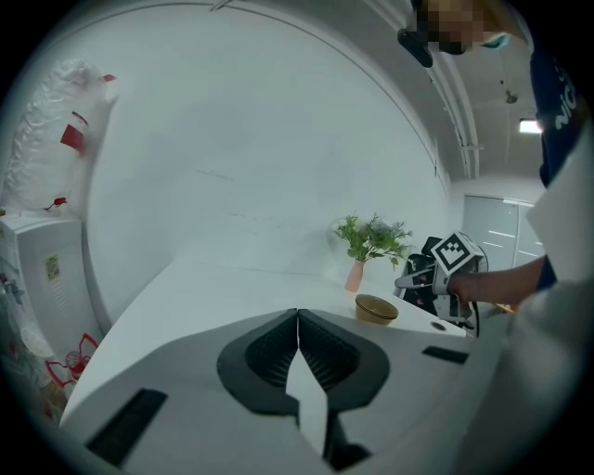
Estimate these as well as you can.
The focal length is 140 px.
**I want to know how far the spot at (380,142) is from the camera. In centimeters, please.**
72.2cm

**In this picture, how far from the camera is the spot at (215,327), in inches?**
7.8in

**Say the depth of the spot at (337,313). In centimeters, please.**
35.6cm

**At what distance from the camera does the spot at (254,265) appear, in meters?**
0.515m

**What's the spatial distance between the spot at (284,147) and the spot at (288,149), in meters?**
0.016m

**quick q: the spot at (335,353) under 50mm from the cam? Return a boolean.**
False

